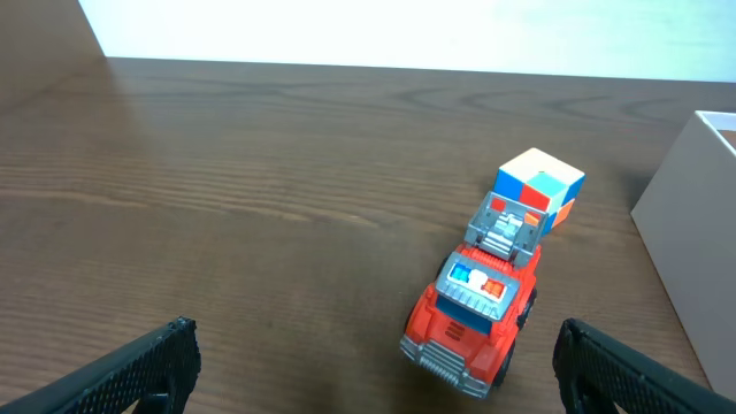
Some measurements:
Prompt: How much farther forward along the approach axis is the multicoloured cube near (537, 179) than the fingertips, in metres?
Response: around 0.203 m

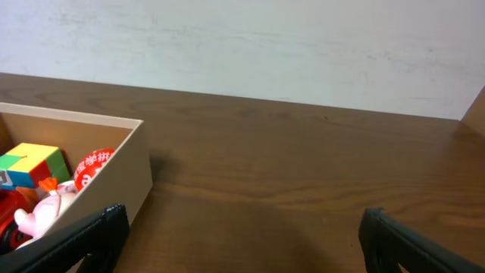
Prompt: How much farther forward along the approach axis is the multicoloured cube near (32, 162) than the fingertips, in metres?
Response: around 0.170 m

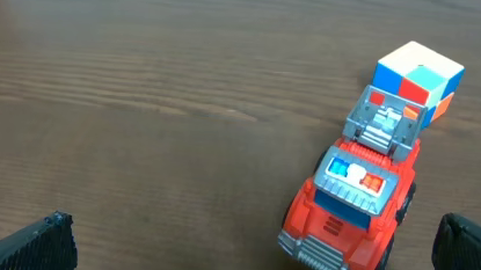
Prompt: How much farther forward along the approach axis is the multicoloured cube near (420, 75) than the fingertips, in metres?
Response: around 0.200 m

